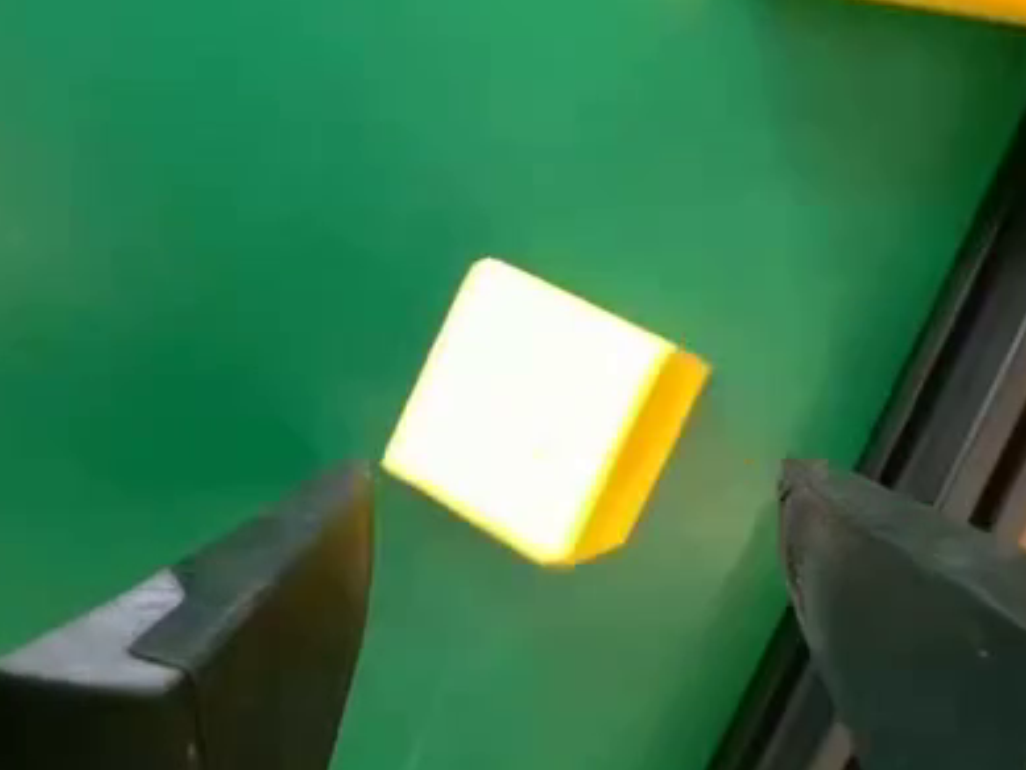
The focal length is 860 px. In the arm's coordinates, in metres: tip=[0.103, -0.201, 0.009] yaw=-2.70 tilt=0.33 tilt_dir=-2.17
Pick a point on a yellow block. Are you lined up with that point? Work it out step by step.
Yellow block: pixel (544, 412)
Spot straight below the gripper: (592, 494)
Gap right in the image ≈ -0.004 m
Gap up in the image ≈ 0.010 m
Image right, in the arm's axes = (cos(yaw), sin(yaw)) = (cos(-2.70), sin(-2.70)) = (-0.904, -0.427)
Image up, in the arm's axes = (-sin(yaw), cos(yaw)) = (0.427, -0.904)
Move = gap right × image right + gap up × image up = -0.004 × (-0.904, -0.427) + 0.010 × (0.427, -0.904) = (0.008, -0.007) m
Target = tip + move = (0.103, -0.201) + (0.008, -0.007) = (0.111, -0.208) m
Length of the move = √(0.008² + (-0.007)²) = 0.011 m
Lined up (within 0.02 m)? 0.011 < 0.02, so yes
